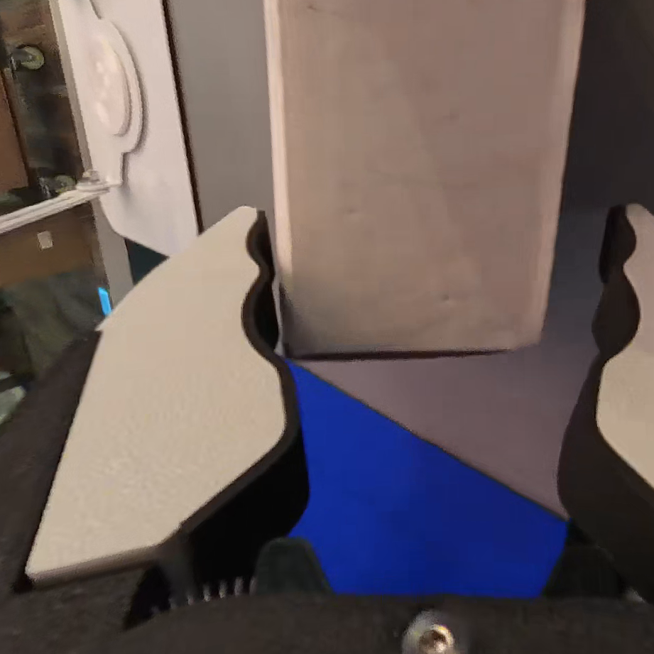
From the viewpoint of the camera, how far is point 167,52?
13.19 inches

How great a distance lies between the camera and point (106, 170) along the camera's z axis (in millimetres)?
462

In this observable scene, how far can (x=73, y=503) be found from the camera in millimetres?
75

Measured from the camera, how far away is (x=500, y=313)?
104mm

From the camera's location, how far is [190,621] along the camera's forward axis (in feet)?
0.19

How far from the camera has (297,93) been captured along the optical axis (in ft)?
0.30

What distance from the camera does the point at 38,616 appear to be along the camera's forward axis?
0.217 feet
